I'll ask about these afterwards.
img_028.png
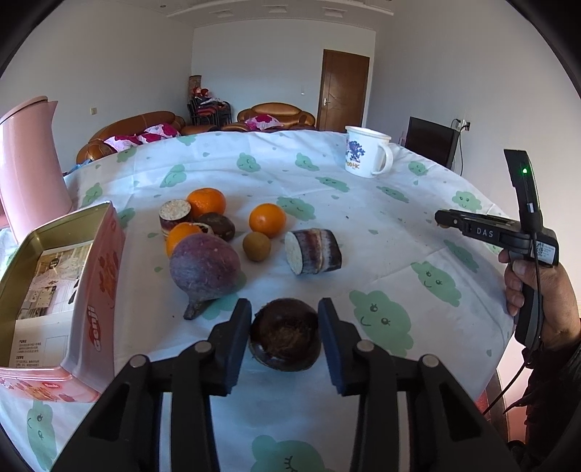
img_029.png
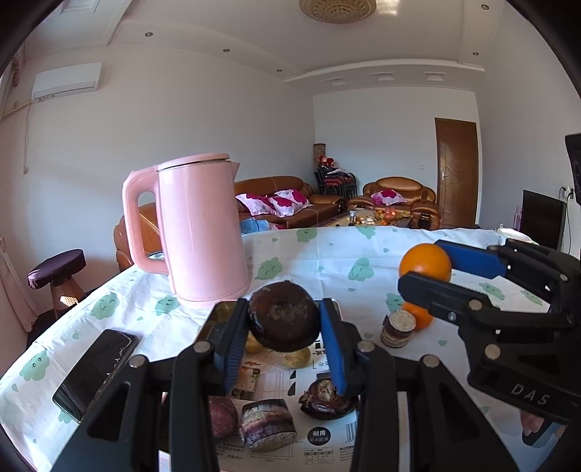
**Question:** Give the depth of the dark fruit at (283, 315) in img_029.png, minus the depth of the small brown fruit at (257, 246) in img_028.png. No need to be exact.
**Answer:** -86 millimetres

